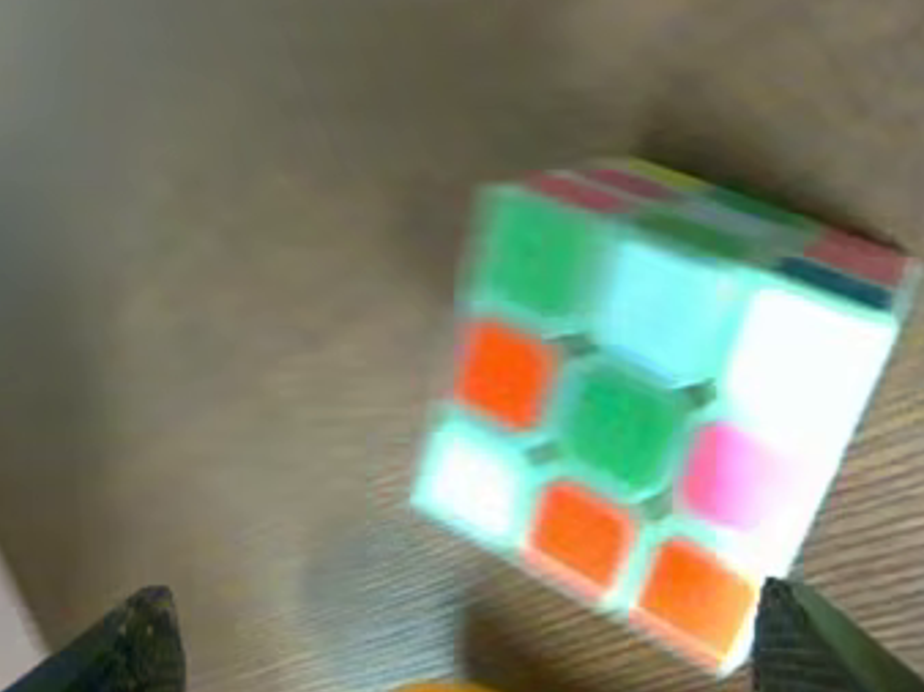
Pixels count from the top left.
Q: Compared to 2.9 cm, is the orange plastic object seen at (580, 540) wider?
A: no
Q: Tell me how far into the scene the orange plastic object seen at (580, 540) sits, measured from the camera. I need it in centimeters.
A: 13.1
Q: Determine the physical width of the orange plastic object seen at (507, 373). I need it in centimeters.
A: 1.4
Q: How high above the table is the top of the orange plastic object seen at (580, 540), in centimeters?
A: 5.9
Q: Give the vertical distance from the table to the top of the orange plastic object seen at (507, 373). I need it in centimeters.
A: 6.0
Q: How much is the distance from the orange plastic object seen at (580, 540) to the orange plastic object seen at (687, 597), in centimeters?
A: 1.7
